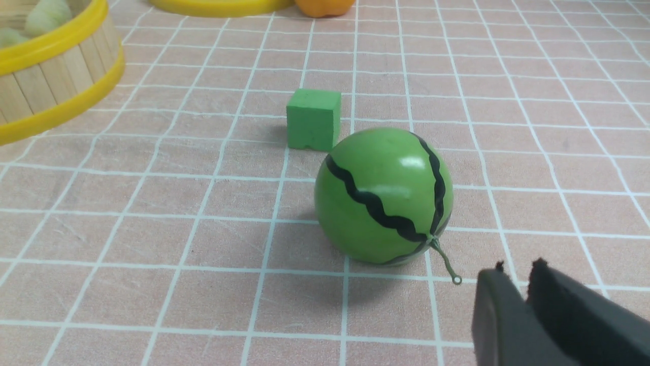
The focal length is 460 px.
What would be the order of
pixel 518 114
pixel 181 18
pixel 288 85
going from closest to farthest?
pixel 518 114, pixel 288 85, pixel 181 18

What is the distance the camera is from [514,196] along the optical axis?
320mm

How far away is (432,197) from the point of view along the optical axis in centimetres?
22.8

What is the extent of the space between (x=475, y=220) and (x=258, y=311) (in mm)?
151

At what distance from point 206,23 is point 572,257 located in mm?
439

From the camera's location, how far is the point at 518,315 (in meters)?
0.09

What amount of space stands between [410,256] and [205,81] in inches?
11.00

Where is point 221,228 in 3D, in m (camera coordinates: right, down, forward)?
(-0.073, 0.024, 0.297)

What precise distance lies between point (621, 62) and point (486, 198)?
26.2cm

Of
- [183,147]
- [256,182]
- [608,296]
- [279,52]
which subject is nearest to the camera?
[608,296]

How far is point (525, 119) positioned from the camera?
0.39m

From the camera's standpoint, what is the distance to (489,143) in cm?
36.4

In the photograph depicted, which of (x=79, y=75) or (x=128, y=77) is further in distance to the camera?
(x=128, y=77)

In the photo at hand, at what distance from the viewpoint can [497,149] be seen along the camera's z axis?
35.7 cm

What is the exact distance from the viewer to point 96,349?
236mm

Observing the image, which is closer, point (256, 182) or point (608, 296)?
point (608, 296)

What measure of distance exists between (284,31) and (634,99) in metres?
0.35

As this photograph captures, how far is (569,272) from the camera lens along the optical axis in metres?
0.27

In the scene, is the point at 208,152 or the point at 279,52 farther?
the point at 279,52

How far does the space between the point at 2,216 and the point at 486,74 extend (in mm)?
408

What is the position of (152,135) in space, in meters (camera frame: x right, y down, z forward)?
(-0.145, -0.044, 0.369)

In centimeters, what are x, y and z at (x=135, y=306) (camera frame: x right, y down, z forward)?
(-11.0, 6.3, 25.5)

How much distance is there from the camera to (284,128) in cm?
37.7
